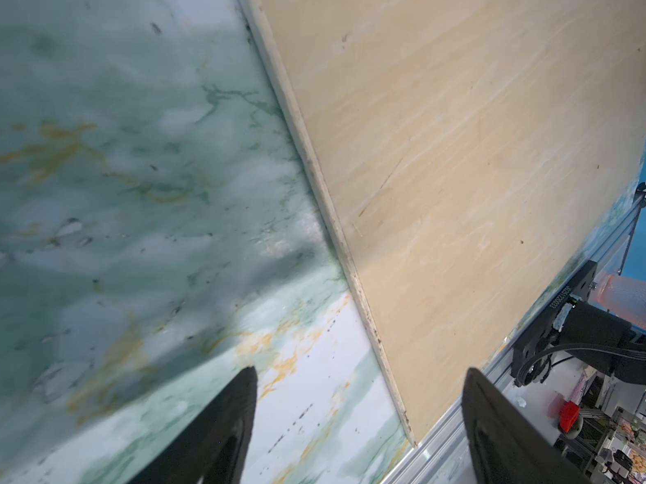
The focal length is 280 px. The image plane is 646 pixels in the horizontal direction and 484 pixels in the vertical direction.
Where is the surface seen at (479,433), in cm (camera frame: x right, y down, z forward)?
(4.7, 5.4, 8.0)

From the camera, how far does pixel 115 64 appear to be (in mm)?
70

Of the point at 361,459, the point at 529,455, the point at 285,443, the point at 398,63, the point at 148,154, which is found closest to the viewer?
the point at 529,455

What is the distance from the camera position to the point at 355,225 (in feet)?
0.378

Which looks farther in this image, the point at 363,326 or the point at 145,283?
the point at 363,326

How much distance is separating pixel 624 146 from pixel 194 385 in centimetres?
46.0

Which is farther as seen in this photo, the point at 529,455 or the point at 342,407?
the point at 342,407

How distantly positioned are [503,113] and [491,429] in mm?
150

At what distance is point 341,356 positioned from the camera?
145 millimetres

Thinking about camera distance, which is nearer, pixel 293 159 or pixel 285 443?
pixel 293 159

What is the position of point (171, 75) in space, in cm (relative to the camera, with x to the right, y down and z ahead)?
(-3.9, -4.1, 7.5)

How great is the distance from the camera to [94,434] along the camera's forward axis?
9.7cm

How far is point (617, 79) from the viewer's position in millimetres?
214

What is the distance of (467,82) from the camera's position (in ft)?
0.405

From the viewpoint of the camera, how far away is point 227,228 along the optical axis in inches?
3.73

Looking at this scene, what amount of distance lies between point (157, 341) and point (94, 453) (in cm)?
3.8

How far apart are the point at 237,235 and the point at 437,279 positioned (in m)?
0.119

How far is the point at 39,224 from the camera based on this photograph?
74mm

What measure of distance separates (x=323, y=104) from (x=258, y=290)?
67mm

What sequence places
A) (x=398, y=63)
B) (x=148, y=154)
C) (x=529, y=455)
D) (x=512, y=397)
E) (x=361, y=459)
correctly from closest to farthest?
1. (x=529, y=455)
2. (x=148, y=154)
3. (x=398, y=63)
4. (x=361, y=459)
5. (x=512, y=397)

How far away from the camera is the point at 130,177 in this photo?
7.8 centimetres

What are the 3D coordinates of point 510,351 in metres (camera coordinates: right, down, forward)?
(0.205, 0.112, 0.283)

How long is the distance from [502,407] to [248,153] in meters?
0.101
